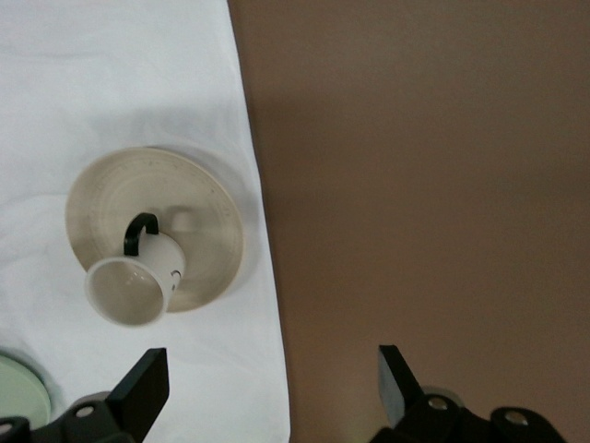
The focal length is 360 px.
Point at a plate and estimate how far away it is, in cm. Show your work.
Location: (130, 182)
Opposite edges: (75, 182), (239, 265)
Size in the image = sqrt((239 - 75)**2 + (265 - 182)**2) = 184 px
True size ~ 22.7 cm
Distance = focal length * true size / size in the image = 360 * 22.7 / 184 = 44.4 cm
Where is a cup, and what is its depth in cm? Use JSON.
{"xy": [132, 285], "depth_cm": 48.4}
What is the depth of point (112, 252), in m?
0.475
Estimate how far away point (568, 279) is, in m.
0.477
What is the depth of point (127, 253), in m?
0.392
